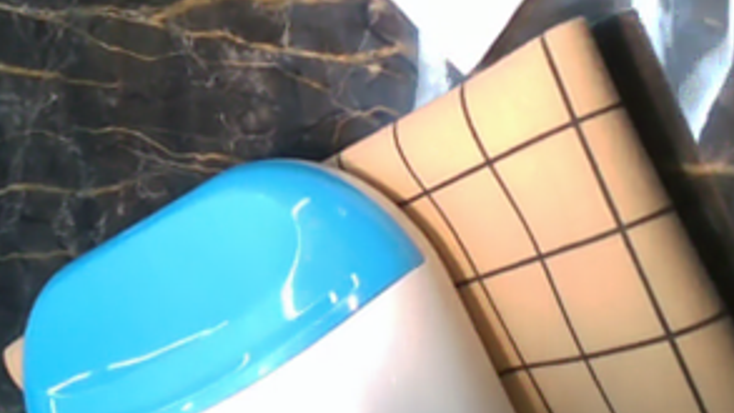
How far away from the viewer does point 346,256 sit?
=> 25.9 centimeters
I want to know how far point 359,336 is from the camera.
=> 25.8 centimeters
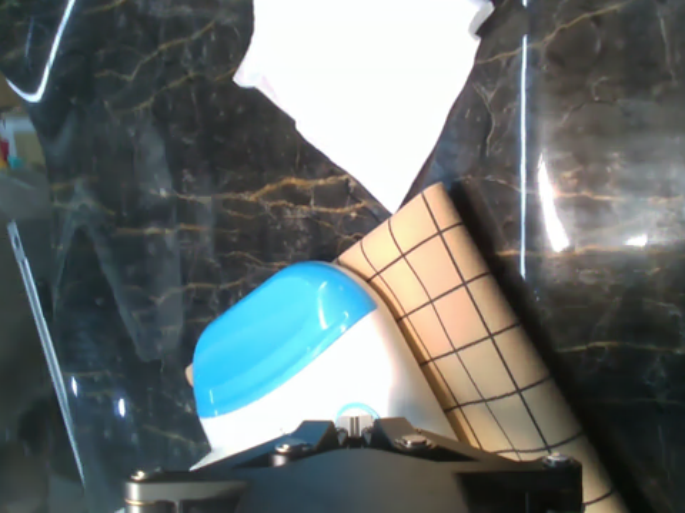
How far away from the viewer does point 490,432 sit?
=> 27.6 centimeters
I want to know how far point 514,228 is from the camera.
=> 26.1 centimeters
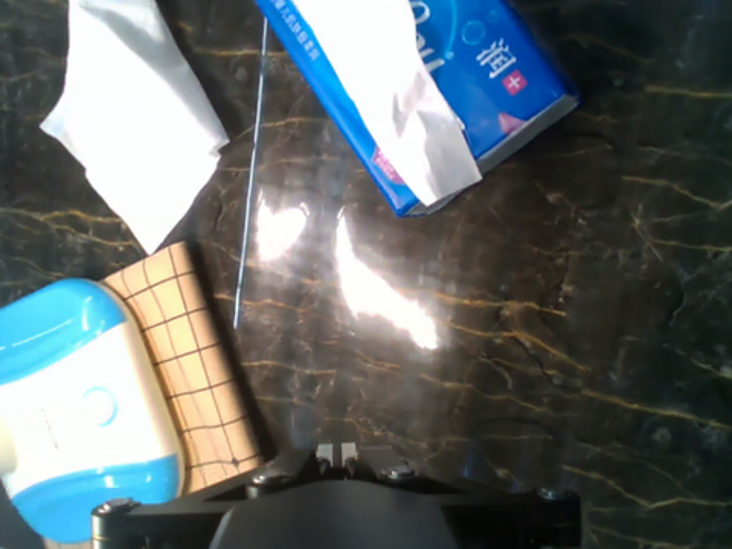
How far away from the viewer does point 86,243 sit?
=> 46.1 centimeters
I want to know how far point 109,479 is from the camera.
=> 43.8 centimeters
